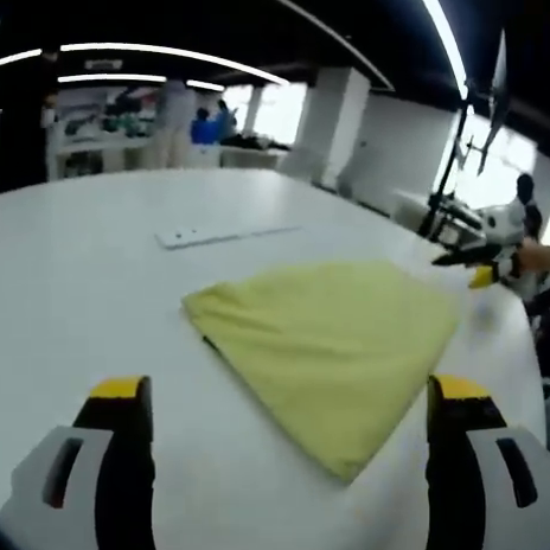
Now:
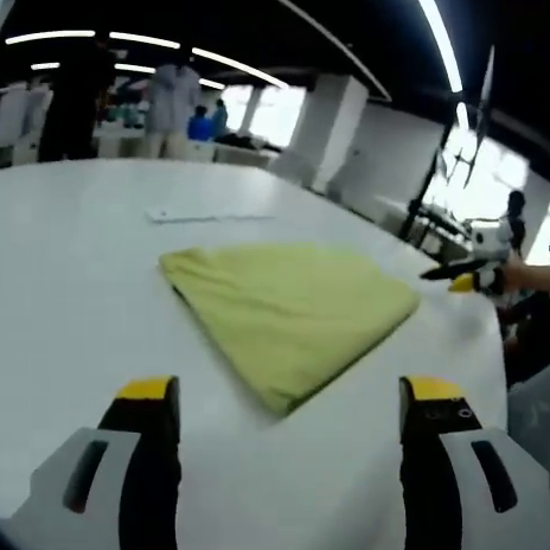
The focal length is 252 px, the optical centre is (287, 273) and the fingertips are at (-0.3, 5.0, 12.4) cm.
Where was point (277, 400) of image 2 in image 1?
[347, 469]
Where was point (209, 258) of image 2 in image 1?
[238, 295]
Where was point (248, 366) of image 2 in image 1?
[310, 435]
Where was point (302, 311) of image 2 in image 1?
[352, 351]
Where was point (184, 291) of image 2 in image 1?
[217, 341]
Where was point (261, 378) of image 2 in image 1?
[329, 449]
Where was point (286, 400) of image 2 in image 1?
[354, 468]
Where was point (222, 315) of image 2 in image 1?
[265, 369]
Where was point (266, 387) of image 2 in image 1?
[335, 458]
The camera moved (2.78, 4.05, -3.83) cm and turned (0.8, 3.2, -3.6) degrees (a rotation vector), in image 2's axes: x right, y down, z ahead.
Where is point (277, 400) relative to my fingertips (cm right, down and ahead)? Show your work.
Match in image 1: (347, 469)
Lens distortion: too large to triangulate
Estimated depth ≈ 16.1 cm
Right of the camera ≈ -0.7 cm
Down from the camera ≈ 8.9 cm
From the fingertips = (right, down, depth) - fingertips = (-0.7, 8.9, 16.1) - (-0.3, 5.0, 12.4) = (-0.4, 3.9, 3.7) cm
Is that point where the fingertips would close? no
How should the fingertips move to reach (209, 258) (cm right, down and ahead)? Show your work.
Match in image 1: (238, 295)
Lens distortion: small
Without the rotation = (238, 295) rotated by (-0.8, -3.2, 3.6) degrees = (222, 295)
Parallax in y = 295 - 258 = 37 px
Pixels from centre = 295 - 273 = 22 px
Depth = (focal length × move down - pixels from centre × move ahead) / parallax = (252 × 4.05 - 22 × (-3.83)) / 37 = (1020.6 - (-84.26)) / 37 = 1104.86 / 37 = 29.9 cm
Right of the camera ≈ -9.6 cm
Down from the camera ≈ -1.8 cm
From the fingertips = (right, down, depth) - fingertips = (-9.6, -1.8, 29.9) - (-0.3, 5.0, 12.4) = (-9.3, -6.8, 17.5) cm
Is that point where the fingertips would close? no
